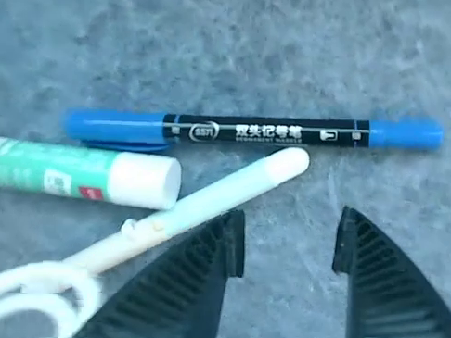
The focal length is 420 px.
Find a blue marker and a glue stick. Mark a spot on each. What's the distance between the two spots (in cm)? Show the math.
Blue marker: at (257, 131), depth: about 15.1 cm
Glue stick: at (73, 170), depth: about 15.6 cm
Offset in the image plane: about 7.0 cm
Depth offset = 15.6 - 15.1 = 0.5 cm
Total distance = sqrt(offset in the image plane^2 + depth offset^2) = sqrt(7.0^2 + 0.5^2) = 7.0 cm
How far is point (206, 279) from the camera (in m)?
0.098
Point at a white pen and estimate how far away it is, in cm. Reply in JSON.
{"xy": [212, 198], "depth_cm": 15.8}
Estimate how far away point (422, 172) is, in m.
0.156
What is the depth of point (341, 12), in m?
0.146
